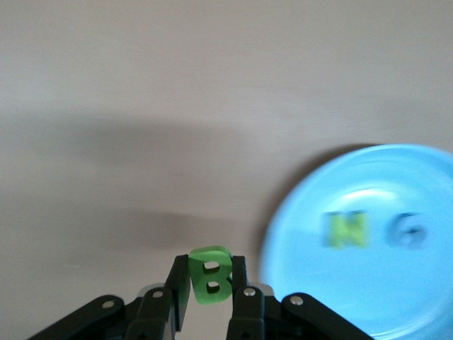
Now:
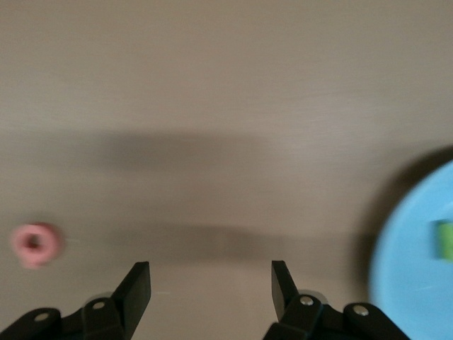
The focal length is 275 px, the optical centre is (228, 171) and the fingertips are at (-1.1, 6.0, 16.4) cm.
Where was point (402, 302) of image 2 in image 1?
[293, 286]
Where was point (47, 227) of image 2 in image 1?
out of view
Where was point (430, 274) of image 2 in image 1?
[320, 260]
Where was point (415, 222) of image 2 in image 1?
[309, 213]
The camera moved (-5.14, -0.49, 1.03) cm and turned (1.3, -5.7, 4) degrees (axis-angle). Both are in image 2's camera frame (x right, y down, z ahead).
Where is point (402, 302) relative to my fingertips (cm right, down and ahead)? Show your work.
Match in image 1: (293, 286)
Lens distortion: small
With the camera's turn undone = (293, 286) rotated by (-1.3, 5.7, -4) degrees = (332, 291)
Shift in x = 332 - 402 = -70 px
Pixels from centre = 332 - 228 = 104 px
Depth = (focal length * move right - pixels from centre * move ahead) / shift = (275 * (-5.14) - 104 * 1.03) / (-70) = (-1413.5 - 107.12) / (-70) = -1520.62 / (-70) = 21.7 cm
Right of the camera ~ 13.9 cm
Down from the camera ~ 10.5 cm
From the fingertips = (right, down, depth) - fingertips = (13.9, 10.5, 21.7) - (-1.1, 6.0, 16.4) = (15.0, 4.5, 5.3) cm
If I closed now, would that point be between the fingertips? no
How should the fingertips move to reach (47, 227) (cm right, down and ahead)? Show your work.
Match in image 1: out of view, so can't triangulate
Depth by eye ~ 22.8 cm
Right of the camera ~ -15.2 cm
Down from the camera ~ 4.8 cm
From the fingertips = (right, down, depth) - fingertips = (-15.2, 4.8, 22.8) - (-1.1, 6.0, 16.4) = (-14.1, -1.2, 6.4) cm
If I closed now, would that point be between the fingertips? no
